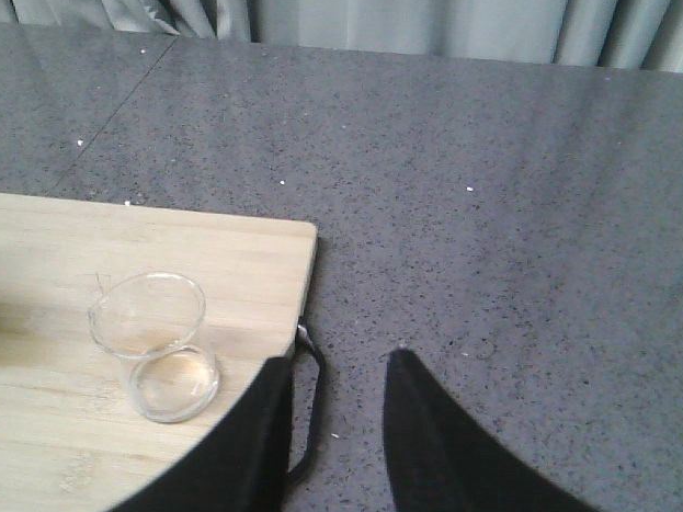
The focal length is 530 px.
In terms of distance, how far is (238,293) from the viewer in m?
0.328

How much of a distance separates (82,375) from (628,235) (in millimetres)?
373

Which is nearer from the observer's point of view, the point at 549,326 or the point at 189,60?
the point at 549,326

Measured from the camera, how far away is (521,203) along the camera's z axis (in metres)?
0.423

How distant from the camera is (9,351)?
29.6 centimetres

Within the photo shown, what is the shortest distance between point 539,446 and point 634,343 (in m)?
0.099

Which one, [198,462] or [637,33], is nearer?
[198,462]

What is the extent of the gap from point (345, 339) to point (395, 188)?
6.17 inches

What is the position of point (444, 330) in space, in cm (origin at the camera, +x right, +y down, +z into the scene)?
(6.4, 4.6, 33.3)

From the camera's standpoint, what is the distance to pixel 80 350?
0.973 feet

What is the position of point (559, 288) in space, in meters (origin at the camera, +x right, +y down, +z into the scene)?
(0.145, 0.022, 0.359)

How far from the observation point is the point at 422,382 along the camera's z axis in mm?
98

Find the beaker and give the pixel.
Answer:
(158, 345)

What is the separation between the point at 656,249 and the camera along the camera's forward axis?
0.388 metres

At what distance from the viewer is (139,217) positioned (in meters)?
0.375

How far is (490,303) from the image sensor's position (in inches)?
13.75

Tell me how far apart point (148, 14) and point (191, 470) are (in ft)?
2.125

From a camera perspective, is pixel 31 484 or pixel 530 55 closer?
pixel 31 484
